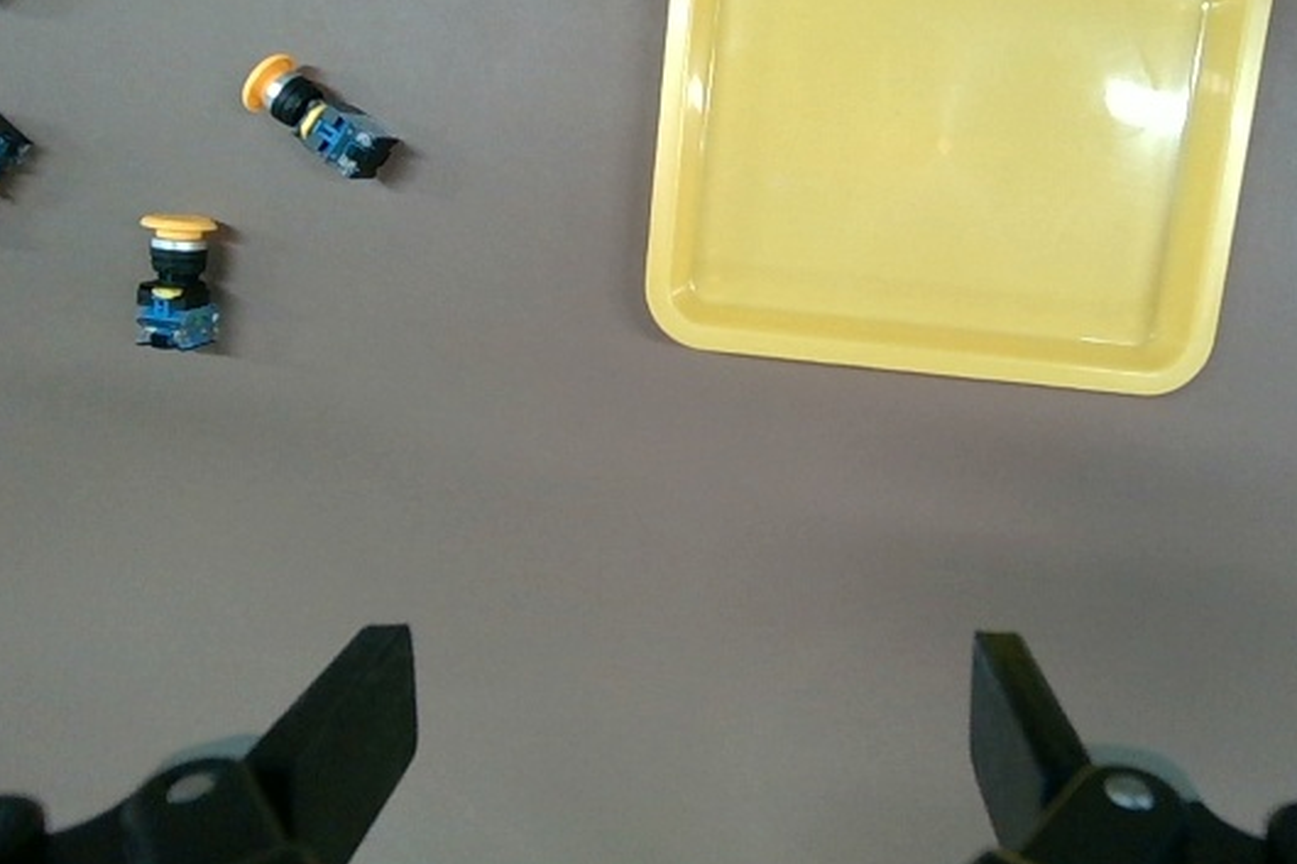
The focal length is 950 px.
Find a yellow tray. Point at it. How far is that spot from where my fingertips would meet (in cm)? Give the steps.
Where the fingertips would meet: at (702, 652), depth ≈ 16.4 cm
Yellow tray: at (955, 130), depth ≈ 56.1 cm
Forward = object depth − fingertip depth = 56.1 − 16.4 = 39.7 cm
Right of the fingertips ≈ 12.4 cm
Down from the fingertips ≈ -16.4 cm
Straight-line distance = √(forward² + right² + down²) = √(39.7² + 12.4² + (-16.4)²) = 44.7 cm
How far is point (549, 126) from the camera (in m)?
0.564
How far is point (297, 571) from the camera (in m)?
0.603
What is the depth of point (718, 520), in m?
0.592
